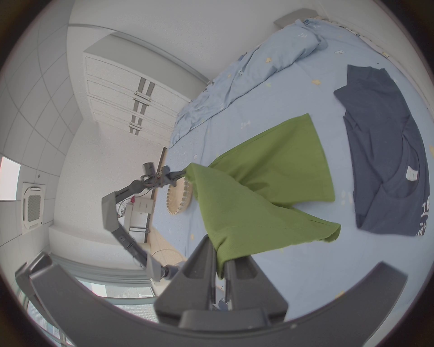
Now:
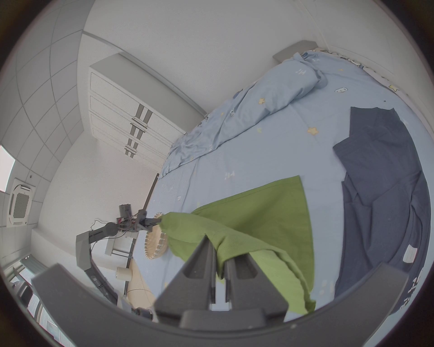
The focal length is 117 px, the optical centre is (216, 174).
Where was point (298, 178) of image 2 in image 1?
[308, 115]
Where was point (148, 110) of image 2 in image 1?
[151, 83]
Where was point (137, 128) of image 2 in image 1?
[140, 103]
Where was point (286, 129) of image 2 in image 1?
[293, 81]
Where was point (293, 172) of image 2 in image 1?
[303, 111]
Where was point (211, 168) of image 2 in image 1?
[226, 123]
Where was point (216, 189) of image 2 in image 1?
[234, 138]
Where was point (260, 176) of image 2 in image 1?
[274, 120]
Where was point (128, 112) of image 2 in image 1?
[130, 88]
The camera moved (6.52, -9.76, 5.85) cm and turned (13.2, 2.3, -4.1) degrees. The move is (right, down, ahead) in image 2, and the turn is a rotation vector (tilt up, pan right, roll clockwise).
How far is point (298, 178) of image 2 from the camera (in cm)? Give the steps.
Match in image 1: (308, 115)
Lens distortion: too large to triangulate
Depth by eye: about 25.7 cm
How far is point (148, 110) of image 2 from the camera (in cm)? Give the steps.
Match in image 1: (151, 83)
Lens distortion: too large to triangulate
Depth by eye: about 112.7 cm
